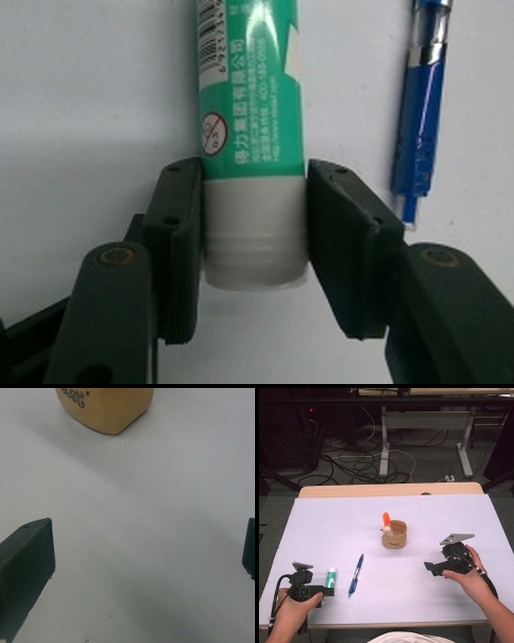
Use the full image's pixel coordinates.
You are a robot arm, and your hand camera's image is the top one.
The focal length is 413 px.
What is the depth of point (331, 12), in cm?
13.0
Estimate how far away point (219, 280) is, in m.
0.091
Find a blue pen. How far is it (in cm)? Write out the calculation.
Pixel: (422, 97)
Edge pixels: (403, 92), (441, 96)
Apparent size = sqrt((441 - 403)^2 + (96 - 92)^2) = 38 px
Real size ≈ 1.2 cm
Depth = focal length * real size / apparent size = 413 * 1.2 / 38 = 13.0 cm
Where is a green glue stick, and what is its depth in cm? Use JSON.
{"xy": [253, 106], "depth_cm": 8.8}
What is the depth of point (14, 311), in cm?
9.3
